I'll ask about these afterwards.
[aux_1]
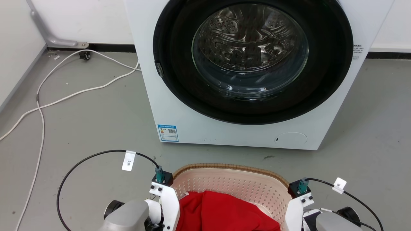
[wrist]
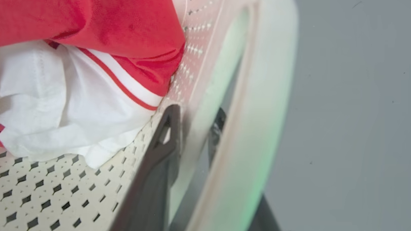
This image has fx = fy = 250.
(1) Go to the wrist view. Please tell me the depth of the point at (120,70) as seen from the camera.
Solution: ~19.6 cm
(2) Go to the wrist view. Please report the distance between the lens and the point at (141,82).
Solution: ~19.9 cm
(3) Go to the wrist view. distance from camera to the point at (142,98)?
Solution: ~20.1 cm
